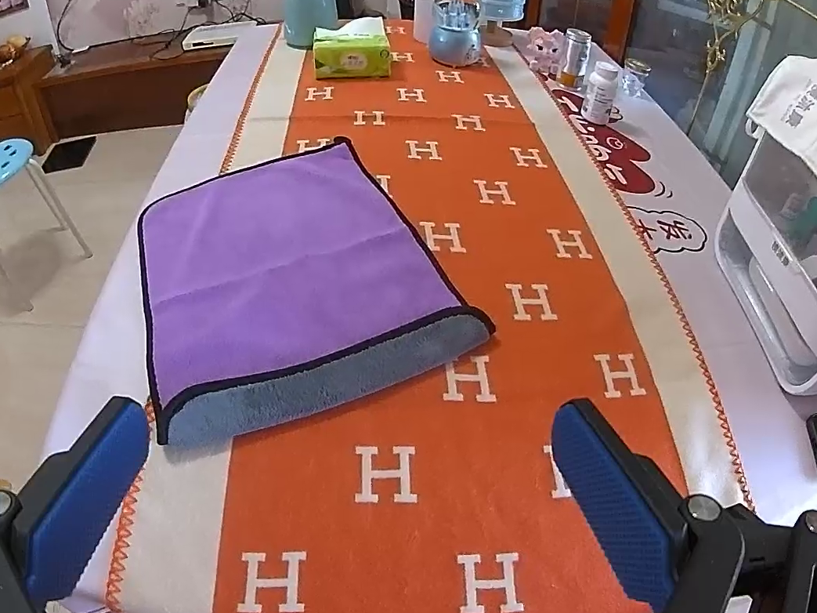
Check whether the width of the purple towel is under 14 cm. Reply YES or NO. NO
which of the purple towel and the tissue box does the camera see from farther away The tissue box
